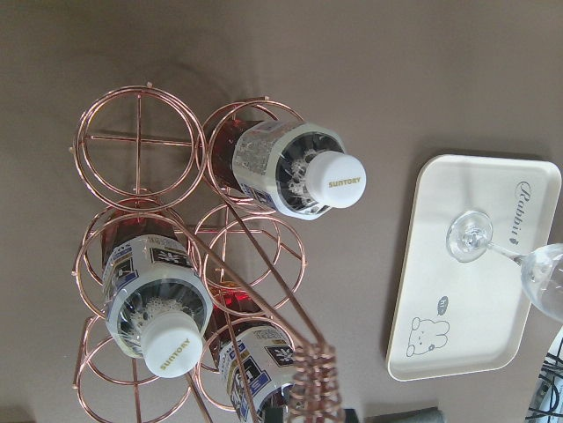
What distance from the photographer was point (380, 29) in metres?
0.430

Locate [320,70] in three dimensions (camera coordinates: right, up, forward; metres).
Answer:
(0.040, 0.148, 0.423)

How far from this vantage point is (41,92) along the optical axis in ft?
1.170

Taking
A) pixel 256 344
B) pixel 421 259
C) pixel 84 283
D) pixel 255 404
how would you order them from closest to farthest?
pixel 255 404 < pixel 256 344 < pixel 84 283 < pixel 421 259

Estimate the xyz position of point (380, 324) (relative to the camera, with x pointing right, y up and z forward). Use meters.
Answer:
(0.128, -0.143, 0.530)

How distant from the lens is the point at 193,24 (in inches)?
14.87

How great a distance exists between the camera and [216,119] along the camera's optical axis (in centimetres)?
40.4

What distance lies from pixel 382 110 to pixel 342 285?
0.209 m

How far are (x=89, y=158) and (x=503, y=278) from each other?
0.543 m

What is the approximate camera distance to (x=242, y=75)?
0.401 m

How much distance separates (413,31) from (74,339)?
48.2 cm

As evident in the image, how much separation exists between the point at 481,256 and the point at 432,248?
3.16 inches

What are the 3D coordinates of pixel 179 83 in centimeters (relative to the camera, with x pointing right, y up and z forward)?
(-9.7, 12.3, 38.7)

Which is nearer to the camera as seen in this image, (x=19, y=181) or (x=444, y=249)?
(x=19, y=181)

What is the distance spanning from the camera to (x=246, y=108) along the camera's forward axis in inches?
16.20

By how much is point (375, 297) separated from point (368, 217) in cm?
10.8

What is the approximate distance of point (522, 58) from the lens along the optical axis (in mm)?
489

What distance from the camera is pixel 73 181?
1.254 feet

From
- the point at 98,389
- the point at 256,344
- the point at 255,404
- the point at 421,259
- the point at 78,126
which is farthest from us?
the point at 421,259

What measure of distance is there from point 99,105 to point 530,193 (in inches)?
20.86

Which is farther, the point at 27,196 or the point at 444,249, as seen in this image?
the point at 444,249

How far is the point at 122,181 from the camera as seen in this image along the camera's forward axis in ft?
1.295

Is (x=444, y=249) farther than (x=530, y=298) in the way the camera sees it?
Yes
